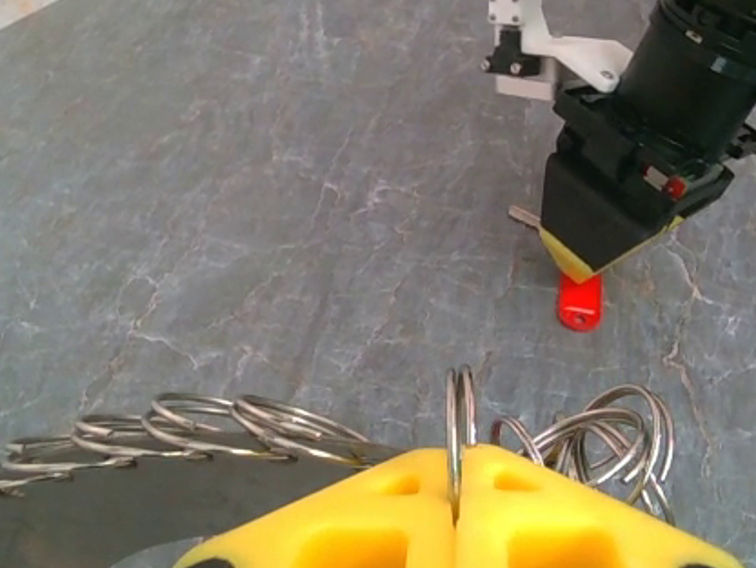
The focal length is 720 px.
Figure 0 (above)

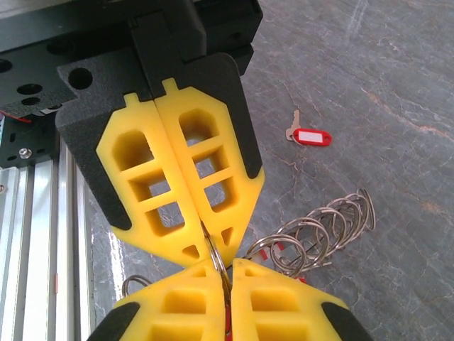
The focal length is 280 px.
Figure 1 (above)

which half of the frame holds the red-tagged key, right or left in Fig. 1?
right
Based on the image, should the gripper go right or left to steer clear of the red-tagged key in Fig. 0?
left
